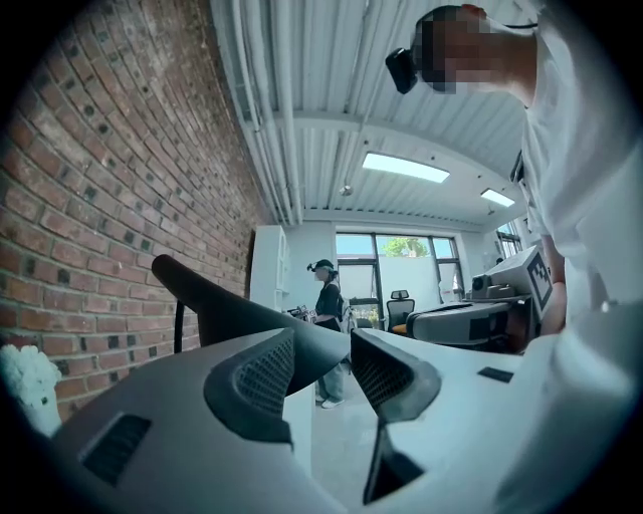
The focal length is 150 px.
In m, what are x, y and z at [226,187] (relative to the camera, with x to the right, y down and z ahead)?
(-0.709, -0.508, 0.952)

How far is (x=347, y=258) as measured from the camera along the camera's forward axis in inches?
123.97

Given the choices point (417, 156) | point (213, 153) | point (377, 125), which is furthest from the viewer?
point (417, 156)

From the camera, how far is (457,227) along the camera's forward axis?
330.3 centimetres

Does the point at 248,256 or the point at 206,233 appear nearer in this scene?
the point at 206,233

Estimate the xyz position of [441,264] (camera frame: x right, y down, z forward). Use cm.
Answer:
(309.9, 22.1, 339.3)

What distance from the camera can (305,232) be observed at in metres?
2.955

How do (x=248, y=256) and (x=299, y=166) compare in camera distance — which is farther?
(x=299, y=166)

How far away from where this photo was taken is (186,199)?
0.577 metres

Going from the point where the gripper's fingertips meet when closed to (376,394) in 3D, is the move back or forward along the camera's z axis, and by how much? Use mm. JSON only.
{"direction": "back", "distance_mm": 48}

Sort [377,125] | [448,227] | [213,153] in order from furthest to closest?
[448,227]
[377,125]
[213,153]

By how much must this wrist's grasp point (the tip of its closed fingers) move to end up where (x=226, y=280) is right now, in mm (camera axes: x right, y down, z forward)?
(-730, 130, 910)

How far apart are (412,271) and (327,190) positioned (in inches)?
102.95

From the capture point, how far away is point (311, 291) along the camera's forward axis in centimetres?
266.1

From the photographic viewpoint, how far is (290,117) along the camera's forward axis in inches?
38.54

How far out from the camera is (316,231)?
2986 millimetres

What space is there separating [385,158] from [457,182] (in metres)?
1.870

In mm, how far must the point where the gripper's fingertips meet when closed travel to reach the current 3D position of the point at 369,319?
3187

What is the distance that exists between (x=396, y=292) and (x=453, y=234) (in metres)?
2.768

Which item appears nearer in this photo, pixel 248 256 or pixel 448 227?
pixel 248 256

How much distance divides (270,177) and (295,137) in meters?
0.563

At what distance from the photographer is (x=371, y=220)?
10.076 feet

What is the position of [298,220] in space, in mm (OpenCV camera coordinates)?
(-427, -633, 2619)

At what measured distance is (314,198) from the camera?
2688 millimetres

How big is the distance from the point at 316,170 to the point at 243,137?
116.6 centimetres

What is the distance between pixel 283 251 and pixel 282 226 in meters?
1.353

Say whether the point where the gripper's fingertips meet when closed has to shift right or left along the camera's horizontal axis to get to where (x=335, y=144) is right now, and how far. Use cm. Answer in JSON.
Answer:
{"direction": "right", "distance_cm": 13.9}
